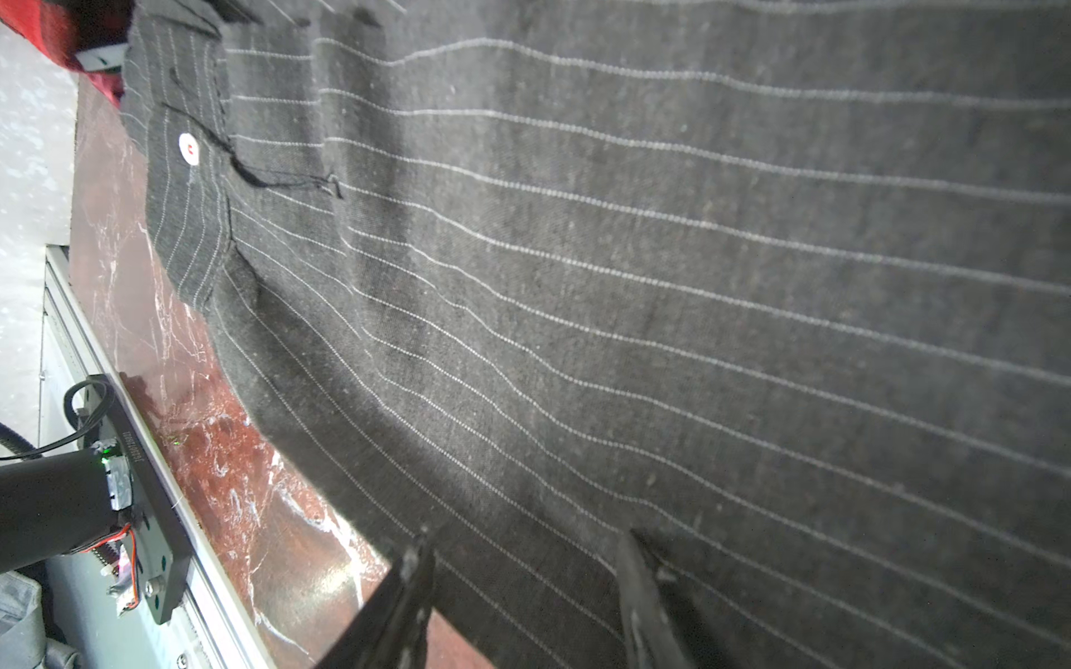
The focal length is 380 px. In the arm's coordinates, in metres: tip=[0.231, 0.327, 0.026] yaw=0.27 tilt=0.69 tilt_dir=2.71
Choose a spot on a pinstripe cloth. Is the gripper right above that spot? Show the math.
Pinstripe cloth: pixel (600, 268)
Going straight down, the gripper lands at: (545, 525)
Error right in the image ≈ 0.021 m
Error up in the image ≈ 0.065 m
Image right, in the arm's axes = (cos(yaw), sin(yaw)) = (cos(0.27), sin(0.27)) = (0.964, 0.267)
Image up, in the arm's axes = (-sin(yaw), cos(yaw)) = (-0.267, 0.964)
Move = error right · image right + error up · image up = 0.021 · (0.964, 0.267) + 0.065 · (-0.267, 0.964) = (0.003, 0.068) m
Target = tip + move = (0.231, 0.327) + (0.003, 0.068) = (0.234, 0.395) m
Distance to move = √(0.003² + 0.068²) = 0.068 m
Lined up (within 0.02 m)? 0.068 ≥ 0.02, so no
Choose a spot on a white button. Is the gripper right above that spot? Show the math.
White button: pixel (187, 145)
Going straight down, the gripper lands at: (545, 525)
Error right in the image ≈ -0.167 m
Error up in the image ≈ 0.128 m
Image right, in the arm's axes = (cos(yaw), sin(yaw)) = (cos(0.27), sin(0.27)) = (0.964, 0.267)
Image up, in the arm's axes = (-sin(yaw), cos(yaw)) = (-0.267, 0.964)
Move = error right · image right + error up · image up = -0.167 · (0.964, 0.267) + 0.128 · (-0.267, 0.964) = (-0.195, 0.079) m
Target = tip + move = (0.231, 0.327) + (-0.195, 0.079) = (0.036, 0.406) m
Distance to move = √((-0.195)² + 0.079²) = 0.210 m
Lined up (within 0.02 m)? 0.210 ≥ 0.02, so no
